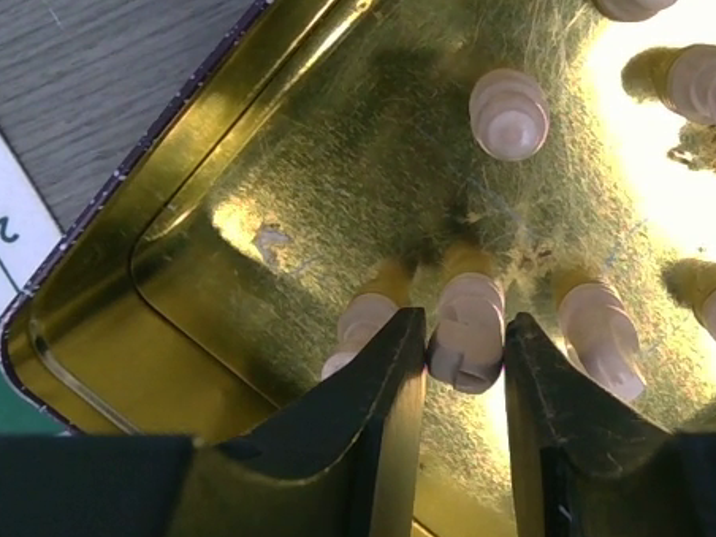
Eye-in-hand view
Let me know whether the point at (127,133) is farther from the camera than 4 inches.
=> yes
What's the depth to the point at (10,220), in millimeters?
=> 192 millimeters
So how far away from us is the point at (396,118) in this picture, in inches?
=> 6.4 inches
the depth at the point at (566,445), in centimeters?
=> 7.3 centimeters
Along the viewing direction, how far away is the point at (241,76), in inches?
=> 5.4 inches
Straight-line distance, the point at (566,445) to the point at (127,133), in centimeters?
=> 14.3 centimeters
